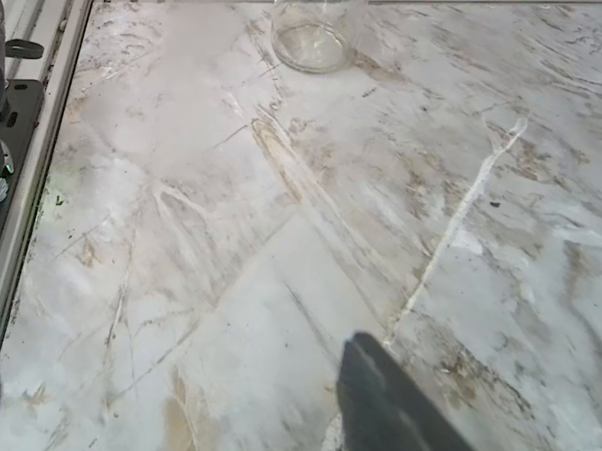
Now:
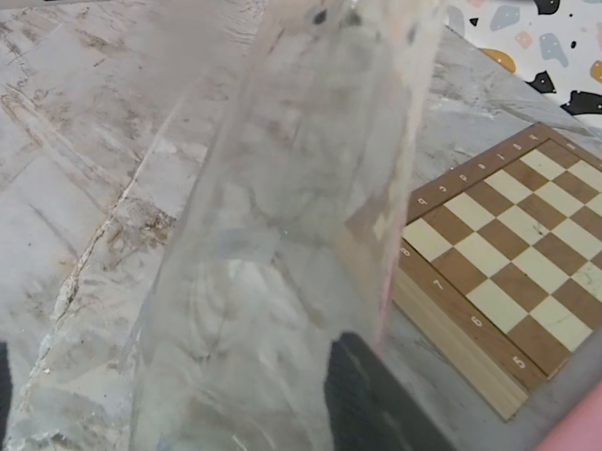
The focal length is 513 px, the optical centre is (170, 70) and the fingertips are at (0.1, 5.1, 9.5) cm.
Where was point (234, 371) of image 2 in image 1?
out of view
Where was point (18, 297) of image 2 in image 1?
[273, 423]
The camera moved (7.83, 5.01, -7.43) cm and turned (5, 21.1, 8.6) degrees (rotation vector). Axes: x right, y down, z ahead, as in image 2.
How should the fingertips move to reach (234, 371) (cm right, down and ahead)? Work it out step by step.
Match in image 1: out of view, so can't triangulate
Estimated depth ≈ 11.8 cm
Right of the camera ≈ 1.5 cm
Down from the camera ≈ 6.5 cm
Offset = (right, down, depth) − fingertips = (1.5, 6.5, 11.8) − (0.1, 5.1, 9.5) = (1.4, 1.4, 2.3) cm
Would the fingertips close on that exact spot? no
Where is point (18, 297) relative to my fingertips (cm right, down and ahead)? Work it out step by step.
Match in image 1: (273, 423)
Lens distortion: small
Without the rotation = (273, 423) rotated by (-5, -21.1, -8.6) degrees = (141, 477)
Disparity in y = 477 − 297 = 180 px
Pixels from centre = 477 − 70 = 407 px
Depth = (focal length × move down − pixels from centre × move ahead) ÷ disparity = (513 × 5.01 − 407 × (-7.43)) ÷ 180 = (2570.13 − (-3024.01)) ÷ 180 = 5594.14 ÷ 180 = 31.1 cm
Right of the camera ≈ -9.2 cm
Down from the camera ≈ 12.9 cm
Offset = (right, down, depth) − fingertips = (-9.2, 12.9, 31.1) − (0.1, 5.1, 9.5) = (-9.3, 7.8, 21.6) cm
Would the fingertips close on that exact spot? no
